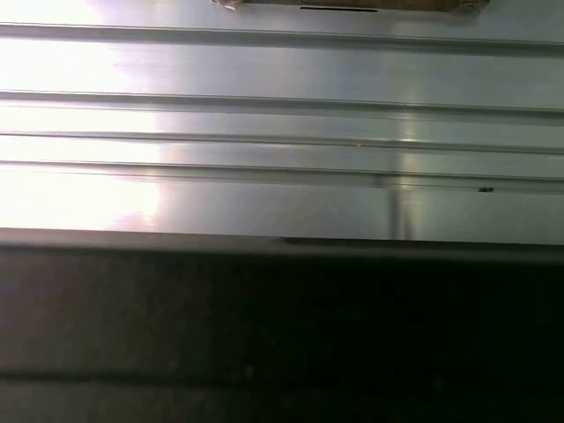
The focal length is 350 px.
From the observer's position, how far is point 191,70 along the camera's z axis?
0.661 ft

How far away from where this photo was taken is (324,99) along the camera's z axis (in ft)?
0.661

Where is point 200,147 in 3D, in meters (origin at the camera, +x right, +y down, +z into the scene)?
(-0.047, -0.040, 0.205)

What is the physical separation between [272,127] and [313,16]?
0.226 ft

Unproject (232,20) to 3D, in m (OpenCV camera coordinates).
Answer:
(-0.028, -0.113, 0.202)

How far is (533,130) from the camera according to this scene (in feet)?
0.670

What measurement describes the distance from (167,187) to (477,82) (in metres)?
0.191

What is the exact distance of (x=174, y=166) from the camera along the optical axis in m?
0.206

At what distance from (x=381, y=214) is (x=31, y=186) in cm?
20.6

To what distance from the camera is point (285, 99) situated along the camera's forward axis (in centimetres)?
20.2

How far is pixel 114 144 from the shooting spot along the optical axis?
0.671 ft

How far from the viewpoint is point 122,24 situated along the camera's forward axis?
20.2cm

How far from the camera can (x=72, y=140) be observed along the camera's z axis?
203mm

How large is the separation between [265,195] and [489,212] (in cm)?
13.3

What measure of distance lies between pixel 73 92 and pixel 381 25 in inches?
7.21

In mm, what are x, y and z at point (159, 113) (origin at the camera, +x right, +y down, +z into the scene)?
(-71, -59, 203)

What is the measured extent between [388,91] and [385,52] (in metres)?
0.023

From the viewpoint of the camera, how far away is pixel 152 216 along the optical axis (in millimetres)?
205
